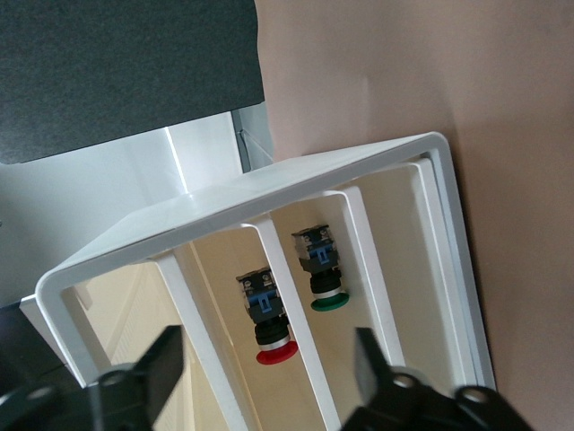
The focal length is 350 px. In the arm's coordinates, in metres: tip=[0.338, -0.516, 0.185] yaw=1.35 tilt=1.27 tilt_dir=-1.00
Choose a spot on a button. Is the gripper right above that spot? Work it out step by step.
Button: at (273, 328)
Where the gripper would land: (552, 220)
Offset right in the picture ~ -0.063 m
Offset up in the picture ~ -0.119 m
Picture right, in the arm's axes = (cos(yaw), sin(yaw)) = (cos(1.35), sin(1.35)) = (0.219, 0.976)
Picture up, in the arm's axes = (-sin(yaw), cos(yaw)) = (-0.976, 0.219)
Move = offset right * picture right + offset up * picture up = -0.063 * (0.219, 0.976) + (-0.119) * (-0.976, 0.219) = (0.102, -0.088) m
New position = tip + move = (0.338, -0.516) + (0.102, -0.088) = (0.440, -0.604) m
Length of the move = sqrt(0.102**2 + (-0.088)**2) = 0.135 m
Lined up (within 0.02 m)? 0.135 >= 0.02, so no
